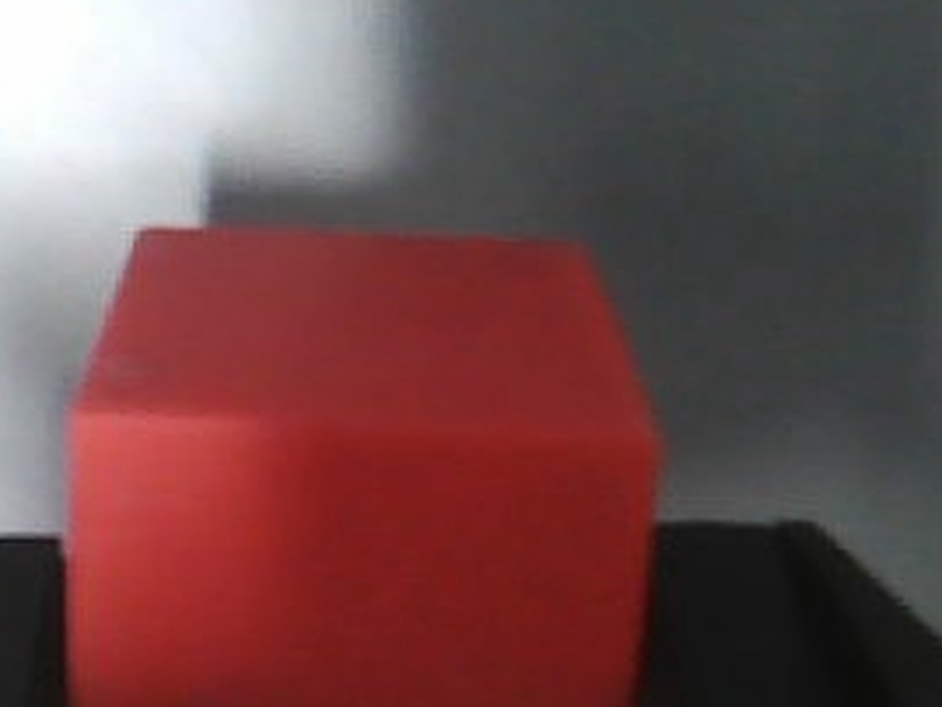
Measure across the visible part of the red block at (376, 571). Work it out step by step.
Real size ≈ 3.3 cm
Endpoints: (67, 561), (644, 580)
Apparent size = √((644 - 67)² + (580 - 561)²) = 577 px
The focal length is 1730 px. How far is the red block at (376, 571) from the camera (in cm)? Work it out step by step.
Distance from the camera = focal length × real size / apparent size = 1730 × 3.3 / 577 = 9.9 cm
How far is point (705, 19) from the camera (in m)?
0.148
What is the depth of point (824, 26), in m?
0.147
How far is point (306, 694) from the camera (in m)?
0.101
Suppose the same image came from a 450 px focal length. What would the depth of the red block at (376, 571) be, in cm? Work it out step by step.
Distance from the camera = focal length × real size / apparent size = 450 × 3.3 / 577 = 2.6 cm
